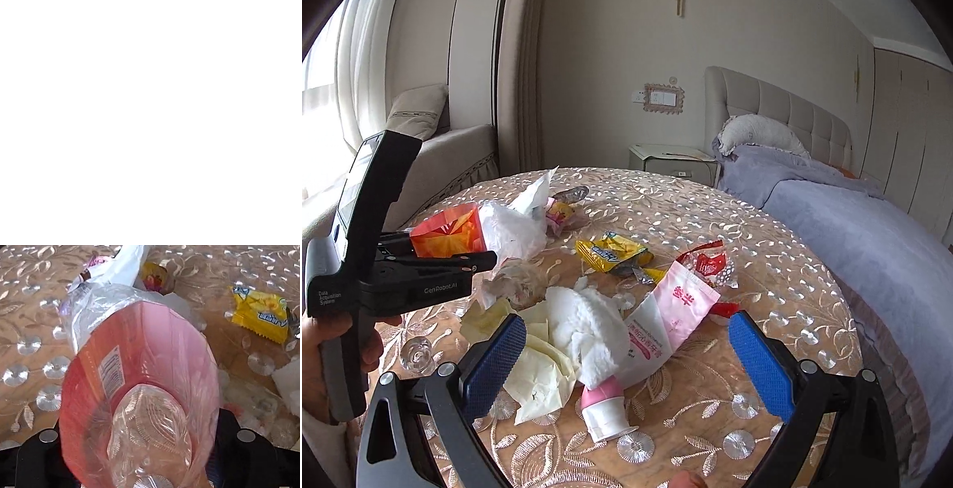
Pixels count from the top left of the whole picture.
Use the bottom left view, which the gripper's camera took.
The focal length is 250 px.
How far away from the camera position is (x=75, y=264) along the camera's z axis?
12.11 inches

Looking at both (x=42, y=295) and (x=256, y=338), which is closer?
(x=256, y=338)

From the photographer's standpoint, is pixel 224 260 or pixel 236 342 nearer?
pixel 236 342

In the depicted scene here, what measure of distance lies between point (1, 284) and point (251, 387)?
321mm

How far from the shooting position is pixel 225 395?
179 mm

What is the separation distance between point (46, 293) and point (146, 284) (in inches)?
4.89

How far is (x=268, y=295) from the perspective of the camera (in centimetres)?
22.3

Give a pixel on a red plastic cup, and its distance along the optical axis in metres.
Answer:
(140, 403), 0.175 metres

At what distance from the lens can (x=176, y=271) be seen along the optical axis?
29.1 centimetres

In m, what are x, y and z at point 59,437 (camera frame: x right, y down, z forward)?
(-0.031, 0.026, 0.081)

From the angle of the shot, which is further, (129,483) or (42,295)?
(42,295)

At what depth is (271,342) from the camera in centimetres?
21.2

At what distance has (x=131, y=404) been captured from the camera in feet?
0.575

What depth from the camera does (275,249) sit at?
0.342m

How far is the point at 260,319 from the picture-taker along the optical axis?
0.186 meters

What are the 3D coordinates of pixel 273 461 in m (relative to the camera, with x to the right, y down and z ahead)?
(0.038, 0.031, 0.067)

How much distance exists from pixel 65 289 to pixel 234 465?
0.263 meters

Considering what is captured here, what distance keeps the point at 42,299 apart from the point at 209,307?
0.610 feet
